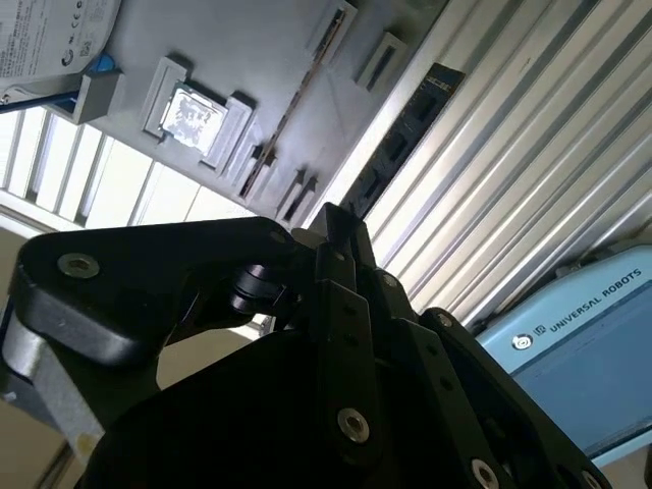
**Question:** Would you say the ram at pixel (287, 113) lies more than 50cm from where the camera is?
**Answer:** No

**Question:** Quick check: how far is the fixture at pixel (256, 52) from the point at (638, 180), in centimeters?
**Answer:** About 29.9cm

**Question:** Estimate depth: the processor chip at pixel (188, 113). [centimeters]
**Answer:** About 26.9cm

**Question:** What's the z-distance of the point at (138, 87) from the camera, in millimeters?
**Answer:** About 271mm

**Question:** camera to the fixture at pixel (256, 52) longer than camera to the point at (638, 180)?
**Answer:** No

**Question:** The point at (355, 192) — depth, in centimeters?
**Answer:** About 15.7cm

